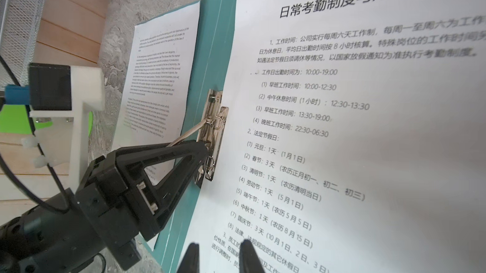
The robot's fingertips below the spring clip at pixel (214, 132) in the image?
yes
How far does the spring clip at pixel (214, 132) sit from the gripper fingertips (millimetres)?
127 mm
